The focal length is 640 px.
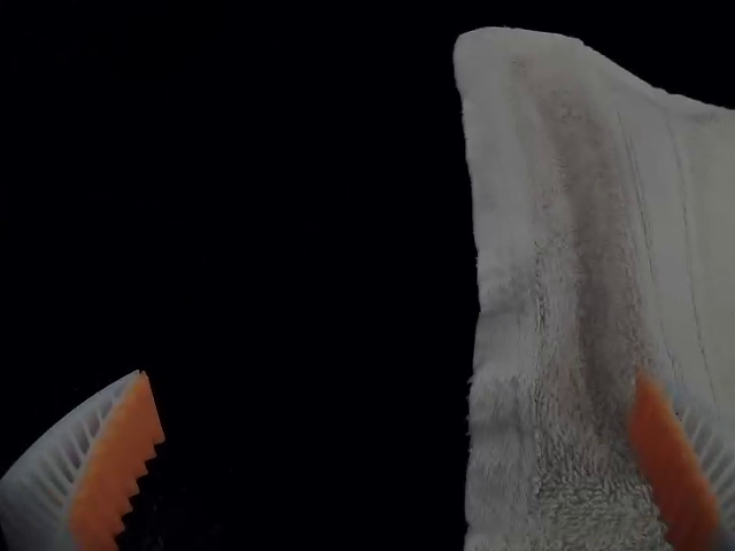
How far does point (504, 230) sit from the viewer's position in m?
0.199

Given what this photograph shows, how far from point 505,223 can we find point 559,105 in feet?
0.170

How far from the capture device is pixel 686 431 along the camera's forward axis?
0.087m

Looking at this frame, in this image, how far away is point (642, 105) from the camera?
214mm

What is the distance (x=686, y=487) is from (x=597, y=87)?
170 millimetres

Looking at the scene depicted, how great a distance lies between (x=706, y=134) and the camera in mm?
210

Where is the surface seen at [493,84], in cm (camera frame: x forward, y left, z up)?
(21.8, -3.3, 7.3)

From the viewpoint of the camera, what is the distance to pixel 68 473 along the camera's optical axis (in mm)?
76

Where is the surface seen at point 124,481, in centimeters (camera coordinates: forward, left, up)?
(8.9, 4.5, -3.1)

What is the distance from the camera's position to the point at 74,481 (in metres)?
0.075

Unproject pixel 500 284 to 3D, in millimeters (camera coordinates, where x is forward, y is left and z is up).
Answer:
(190, -30, 1)

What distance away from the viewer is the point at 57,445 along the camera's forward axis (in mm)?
79

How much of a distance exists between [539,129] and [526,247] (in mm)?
47

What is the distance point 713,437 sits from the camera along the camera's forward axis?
83mm

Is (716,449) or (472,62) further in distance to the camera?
(472,62)

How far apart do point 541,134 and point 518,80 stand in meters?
0.024

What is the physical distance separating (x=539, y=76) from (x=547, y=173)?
0.133 feet

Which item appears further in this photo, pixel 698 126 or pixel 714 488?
pixel 698 126

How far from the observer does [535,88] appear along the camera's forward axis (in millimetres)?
215

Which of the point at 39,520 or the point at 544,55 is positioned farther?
the point at 544,55

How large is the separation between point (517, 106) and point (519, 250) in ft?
0.185
